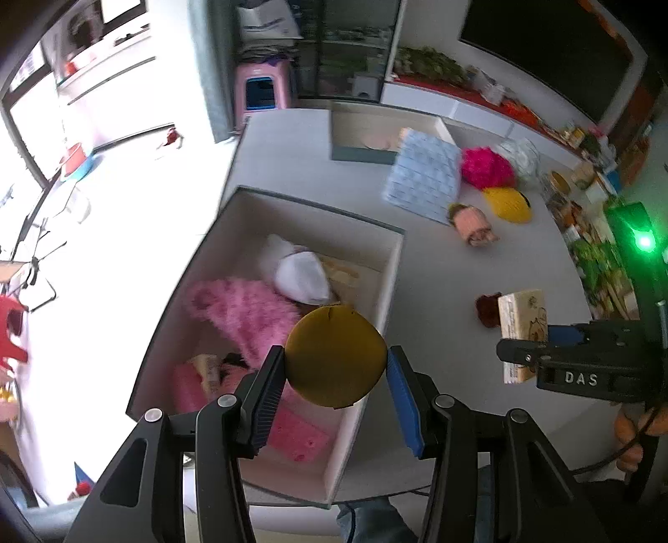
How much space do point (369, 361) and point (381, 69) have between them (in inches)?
73.55

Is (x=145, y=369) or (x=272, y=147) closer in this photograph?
(x=145, y=369)

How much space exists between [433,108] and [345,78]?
25.83 inches

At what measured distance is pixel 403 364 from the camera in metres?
0.095

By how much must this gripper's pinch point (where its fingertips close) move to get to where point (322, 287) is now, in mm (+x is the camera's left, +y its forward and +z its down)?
(12, 109, -32)

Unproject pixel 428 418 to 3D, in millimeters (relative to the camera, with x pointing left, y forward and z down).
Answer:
(-28, 68, 41)

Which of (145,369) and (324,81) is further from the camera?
(324,81)

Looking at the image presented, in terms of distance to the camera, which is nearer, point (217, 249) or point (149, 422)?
point (149, 422)

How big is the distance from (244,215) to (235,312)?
0.449 ft

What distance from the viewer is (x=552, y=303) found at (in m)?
0.361

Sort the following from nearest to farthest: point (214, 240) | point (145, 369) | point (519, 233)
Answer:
point (145, 369) < point (214, 240) < point (519, 233)

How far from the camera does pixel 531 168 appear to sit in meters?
0.396

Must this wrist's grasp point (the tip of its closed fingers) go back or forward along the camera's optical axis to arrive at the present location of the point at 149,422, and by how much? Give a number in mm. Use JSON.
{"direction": "back", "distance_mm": 76}

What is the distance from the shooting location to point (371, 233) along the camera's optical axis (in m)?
0.280

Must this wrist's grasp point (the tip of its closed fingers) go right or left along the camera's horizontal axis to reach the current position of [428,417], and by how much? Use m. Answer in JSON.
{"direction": "right", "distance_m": 0.028}

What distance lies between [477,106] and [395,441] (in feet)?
6.774

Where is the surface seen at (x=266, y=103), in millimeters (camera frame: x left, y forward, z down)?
(420, 1231, -1092)

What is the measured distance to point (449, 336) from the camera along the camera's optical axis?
322 millimetres

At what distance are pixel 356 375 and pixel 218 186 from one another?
128.3 cm

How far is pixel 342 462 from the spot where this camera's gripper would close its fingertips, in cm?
11.2

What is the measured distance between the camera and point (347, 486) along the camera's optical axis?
227 millimetres

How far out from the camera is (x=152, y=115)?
115.9 cm

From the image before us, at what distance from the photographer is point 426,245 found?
0.385 meters

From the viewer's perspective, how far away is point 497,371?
302 mm

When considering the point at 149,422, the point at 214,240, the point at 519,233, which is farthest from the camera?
the point at 519,233

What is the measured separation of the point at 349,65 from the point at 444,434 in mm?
1901

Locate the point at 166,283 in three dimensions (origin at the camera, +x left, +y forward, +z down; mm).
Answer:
(685, 876, -6)
